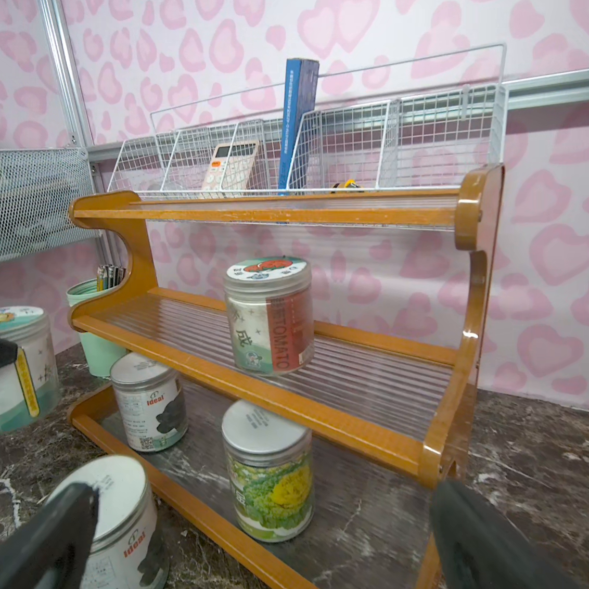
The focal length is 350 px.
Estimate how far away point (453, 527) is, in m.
0.083
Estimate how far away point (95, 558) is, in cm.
26.5
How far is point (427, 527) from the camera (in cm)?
34.3
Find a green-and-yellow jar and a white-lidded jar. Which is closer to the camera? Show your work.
Green-and-yellow jar: at (269, 471), depth ≈ 30.2 cm
White-lidded jar: at (148, 401), depth ≈ 43.0 cm
Depths: 30.2 < 43.0
Answer: green-and-yellow jar
